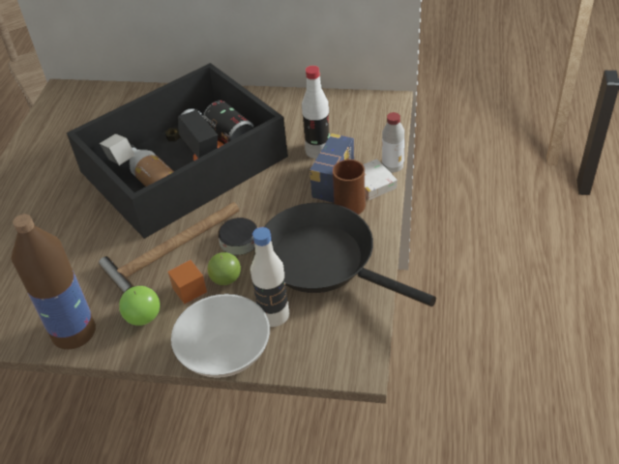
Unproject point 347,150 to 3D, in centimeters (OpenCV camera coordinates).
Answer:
(8.5, -18.3, 174.6)

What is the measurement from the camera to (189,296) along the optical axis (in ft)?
5.13

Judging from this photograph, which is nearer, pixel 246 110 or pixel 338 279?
pixel 338 279

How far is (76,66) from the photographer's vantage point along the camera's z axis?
2112mm

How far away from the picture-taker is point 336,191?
5.517ft

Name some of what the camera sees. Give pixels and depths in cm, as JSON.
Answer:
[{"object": "bowl", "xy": [221, 335], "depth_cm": 150.5}, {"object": "cube", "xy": [187, 281], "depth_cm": 154.2}]

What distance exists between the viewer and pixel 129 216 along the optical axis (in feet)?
5.61

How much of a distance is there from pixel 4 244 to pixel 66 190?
19.4cm

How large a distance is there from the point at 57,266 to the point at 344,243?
591 millimetres

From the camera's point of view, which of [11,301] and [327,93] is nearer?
[11,301]

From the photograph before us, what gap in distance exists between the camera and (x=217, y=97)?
1.99m

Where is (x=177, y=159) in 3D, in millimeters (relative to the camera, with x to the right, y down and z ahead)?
(-318, -176, 1880)

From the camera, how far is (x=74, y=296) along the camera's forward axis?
1.44m

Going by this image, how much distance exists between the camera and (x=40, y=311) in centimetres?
143.4

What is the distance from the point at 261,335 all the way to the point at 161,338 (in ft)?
0.67

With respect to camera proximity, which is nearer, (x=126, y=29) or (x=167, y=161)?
(x=167, y=161)

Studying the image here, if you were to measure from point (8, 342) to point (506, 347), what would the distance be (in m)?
1.40

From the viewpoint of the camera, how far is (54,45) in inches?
81.62
